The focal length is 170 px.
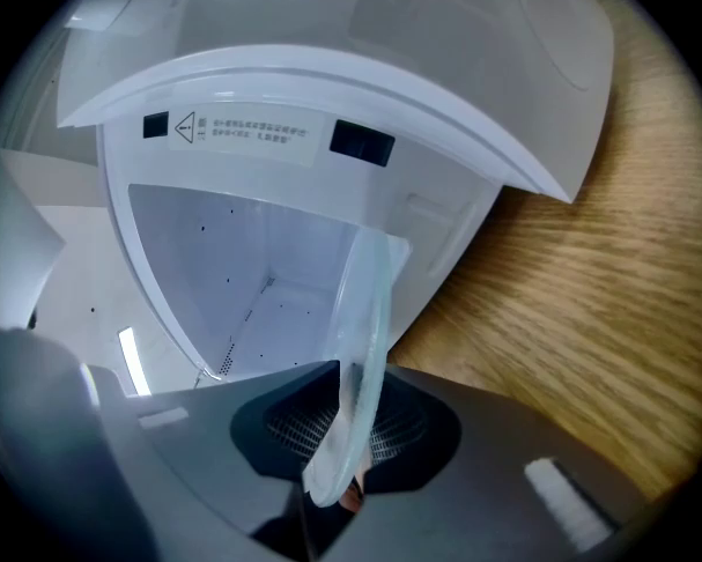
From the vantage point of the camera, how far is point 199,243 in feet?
0.548

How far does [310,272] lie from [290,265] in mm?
49

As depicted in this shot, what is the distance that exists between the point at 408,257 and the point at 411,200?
0.089 feet

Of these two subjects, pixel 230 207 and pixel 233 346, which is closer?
pixel 230 207

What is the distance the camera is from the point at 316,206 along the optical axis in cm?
6.8

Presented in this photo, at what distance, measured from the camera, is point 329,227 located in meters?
0.357

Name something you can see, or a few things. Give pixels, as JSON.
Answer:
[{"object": "clear glass turntable plate", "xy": [361, 320]}]

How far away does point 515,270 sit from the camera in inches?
2.49

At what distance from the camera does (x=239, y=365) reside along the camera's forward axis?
24.3cm

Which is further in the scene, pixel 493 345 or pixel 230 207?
pixel 230 207

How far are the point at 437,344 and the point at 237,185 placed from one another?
14.3 centimetres

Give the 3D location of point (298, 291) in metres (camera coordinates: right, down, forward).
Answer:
(-0.127, 0.027, 0.419)

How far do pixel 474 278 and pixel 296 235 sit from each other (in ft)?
1.133

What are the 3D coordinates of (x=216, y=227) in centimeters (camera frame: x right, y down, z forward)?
(-17.8, -7.0, 19.4)

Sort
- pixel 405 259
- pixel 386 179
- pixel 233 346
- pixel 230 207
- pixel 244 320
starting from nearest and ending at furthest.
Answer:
pixel 386 179 → pixel 405 259 → pixel 230 207 → pixel 233 346 → pixel 244 320

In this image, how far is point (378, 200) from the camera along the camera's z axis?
6.5 centimetres

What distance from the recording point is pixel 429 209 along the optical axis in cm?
6.6

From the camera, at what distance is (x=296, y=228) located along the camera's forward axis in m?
0.351
